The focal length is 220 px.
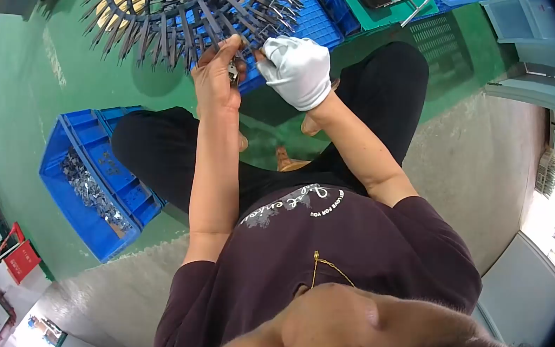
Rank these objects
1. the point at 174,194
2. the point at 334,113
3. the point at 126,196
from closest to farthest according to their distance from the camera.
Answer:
the point at 334,113
the point at 126,196
the point at 174,194

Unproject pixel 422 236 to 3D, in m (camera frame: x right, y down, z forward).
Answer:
(0.162, 0.070, 0.194)

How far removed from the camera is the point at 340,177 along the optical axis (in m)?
0.420

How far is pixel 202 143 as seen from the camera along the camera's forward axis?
29.0cm

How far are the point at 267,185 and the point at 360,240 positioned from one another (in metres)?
0.255

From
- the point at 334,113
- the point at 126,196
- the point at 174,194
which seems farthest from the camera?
the point at 174,194

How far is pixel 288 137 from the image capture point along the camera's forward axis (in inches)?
31.78

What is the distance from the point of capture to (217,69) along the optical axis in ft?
0.810

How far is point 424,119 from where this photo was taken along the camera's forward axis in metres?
0.806

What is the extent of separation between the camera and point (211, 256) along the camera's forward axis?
269 mm

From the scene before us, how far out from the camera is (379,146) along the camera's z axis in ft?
1.107

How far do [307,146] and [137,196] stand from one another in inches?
24.28

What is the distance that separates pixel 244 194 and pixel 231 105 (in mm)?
202

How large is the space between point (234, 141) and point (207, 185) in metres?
0.078

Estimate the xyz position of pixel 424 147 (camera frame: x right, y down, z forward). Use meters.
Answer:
(0.689, -0.116, 0.837)

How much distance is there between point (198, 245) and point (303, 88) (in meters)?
0.274

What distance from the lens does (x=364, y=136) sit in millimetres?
333

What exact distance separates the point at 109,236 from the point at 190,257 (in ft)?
1.878

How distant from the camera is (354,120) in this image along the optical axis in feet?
1.070

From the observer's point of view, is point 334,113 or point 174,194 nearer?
point 334,113

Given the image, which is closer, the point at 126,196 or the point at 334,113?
the point at 334,113

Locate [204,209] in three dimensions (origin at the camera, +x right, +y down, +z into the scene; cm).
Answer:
(-11.4, 5.8, 32.4)
